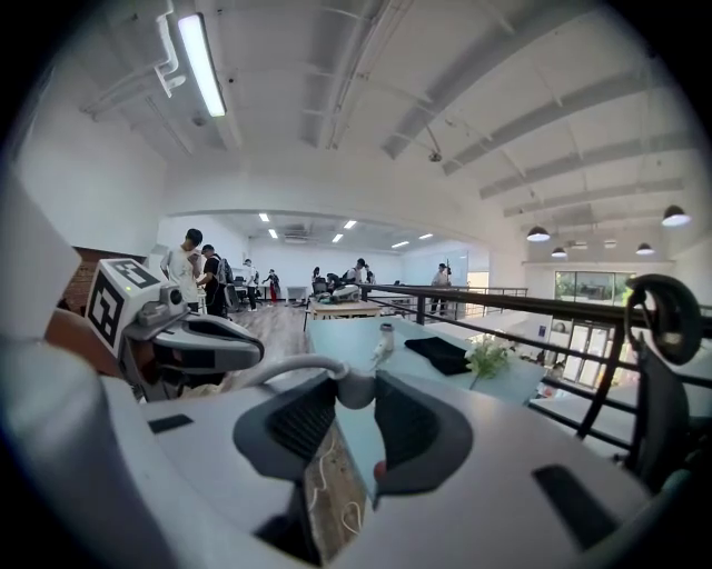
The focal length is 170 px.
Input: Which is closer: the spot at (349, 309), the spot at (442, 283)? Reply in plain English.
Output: From the camera's viewpoint, the closer of the spot at (349, 309) and the spot at (442, 283) is the spot at (349, 309).
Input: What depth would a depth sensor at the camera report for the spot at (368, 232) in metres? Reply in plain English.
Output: The distance between the lens and the spot at (368, 232) is 4.94 m.
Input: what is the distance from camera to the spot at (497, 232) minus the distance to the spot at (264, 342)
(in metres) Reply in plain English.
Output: Along the depth axis, the spot at (497, 232) lies beyond the spot at (264, 342) by 1.73 m.
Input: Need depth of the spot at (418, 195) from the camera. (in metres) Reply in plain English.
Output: In camera coordinates, the spot at (418, 195) has a depth of 3.14 m.
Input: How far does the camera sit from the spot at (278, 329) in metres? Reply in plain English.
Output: The distance from the camera to the spot at (278, 329) is 3.28 m.
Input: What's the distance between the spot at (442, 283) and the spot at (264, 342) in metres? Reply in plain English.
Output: The actual distance between the spot at (442, 283) and the spot at (264, 342) is close to 4.41 m.
